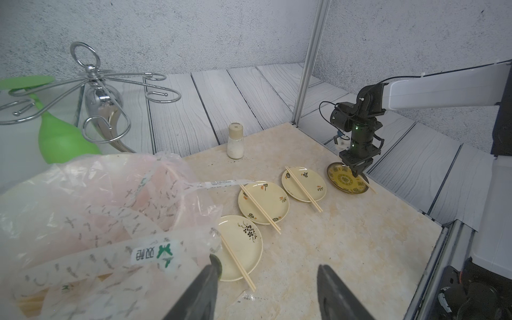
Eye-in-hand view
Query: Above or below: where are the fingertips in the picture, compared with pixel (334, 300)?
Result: The fingertips appear above pixel (334, 300) in the picture.
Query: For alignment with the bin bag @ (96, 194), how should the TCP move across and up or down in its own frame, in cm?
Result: It's 21.5 cm to the left and 4.3 cm down.
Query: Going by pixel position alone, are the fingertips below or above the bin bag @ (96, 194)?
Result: In the image, the fingertips are below the bin bag @ (96, 194).
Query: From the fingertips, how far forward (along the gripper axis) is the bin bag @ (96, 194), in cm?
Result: Looks like 13.1 cm.
